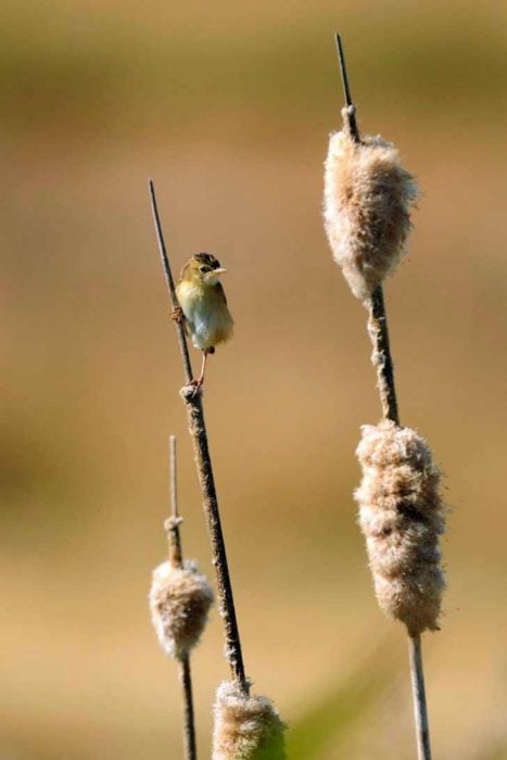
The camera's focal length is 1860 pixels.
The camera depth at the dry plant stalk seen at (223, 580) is 1.18 metres.
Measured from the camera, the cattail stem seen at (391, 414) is 1.22 metres away.
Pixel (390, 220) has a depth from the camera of 1.32 metres.
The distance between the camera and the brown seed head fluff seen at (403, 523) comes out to 1.23 metres.
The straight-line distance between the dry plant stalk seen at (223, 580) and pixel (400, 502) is 0.14 metres.
